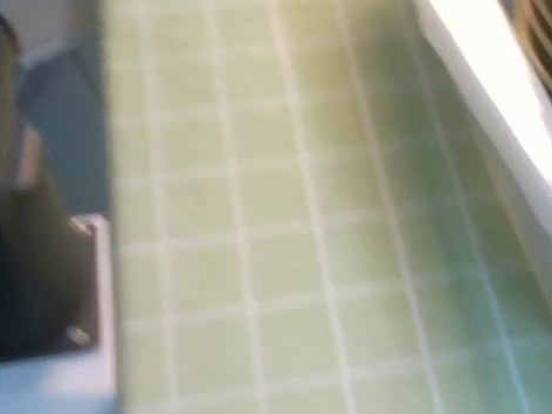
depth excess of pixel (x=225, y=126) over pixel (x=60, y=282): 0.094 m
pixel (x=405, y=267) z-depth: 0.541 m
depth of pixel (x=266, y=204): 0.582 m
sensor-to-pixel (x=449, y=124) distance: 0.605 m
estimated depth of pixel (x=379, y=122): 0.614 m
pixel (x=164, y=108) camera distance: 0.642 m
Euclidean pixel (x=379, y=122)–pixel (x=405, y=267): 0.108 m
